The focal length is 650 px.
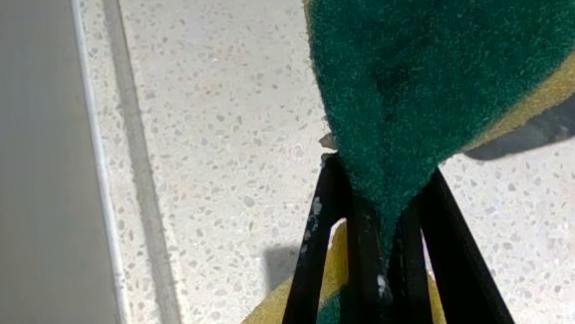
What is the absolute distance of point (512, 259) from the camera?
0.30m

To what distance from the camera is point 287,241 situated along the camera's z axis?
1.034 feet

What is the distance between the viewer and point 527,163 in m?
0.32

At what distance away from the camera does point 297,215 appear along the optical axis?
1.047ft

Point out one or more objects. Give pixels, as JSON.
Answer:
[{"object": "green-and-yellow scouring sponge", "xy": [425, 41]}]
